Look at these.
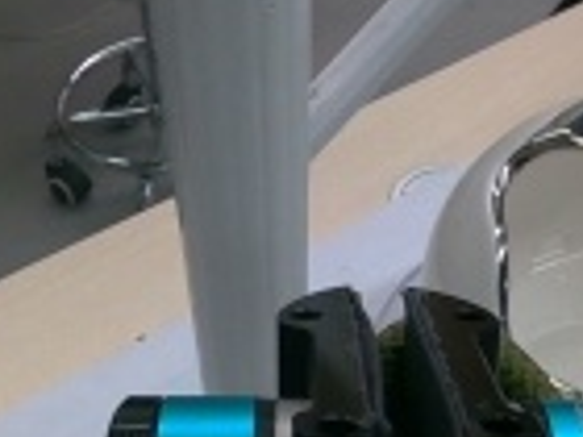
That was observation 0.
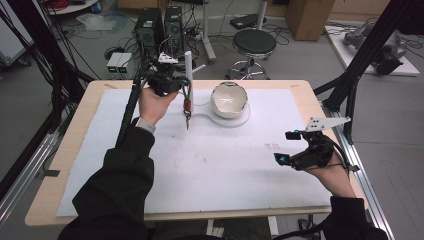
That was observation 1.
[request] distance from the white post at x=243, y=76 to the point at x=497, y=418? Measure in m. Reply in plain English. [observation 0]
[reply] It comes to 0.058m.
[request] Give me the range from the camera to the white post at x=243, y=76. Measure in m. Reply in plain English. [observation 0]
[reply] I'd estimate 0.119m.
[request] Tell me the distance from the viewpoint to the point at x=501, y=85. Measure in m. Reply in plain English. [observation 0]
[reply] About 0.498m from the camera.
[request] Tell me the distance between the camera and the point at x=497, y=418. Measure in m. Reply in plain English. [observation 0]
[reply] Roughly 0.080m from the viewpoint.
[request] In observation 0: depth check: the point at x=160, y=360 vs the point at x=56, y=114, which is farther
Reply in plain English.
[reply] I think the point at x=56, y=114.
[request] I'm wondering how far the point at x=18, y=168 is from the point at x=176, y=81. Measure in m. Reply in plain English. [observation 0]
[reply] Close to 1.366m.
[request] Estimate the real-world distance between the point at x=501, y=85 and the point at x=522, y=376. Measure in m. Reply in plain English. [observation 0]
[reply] Roughly 0.418m.
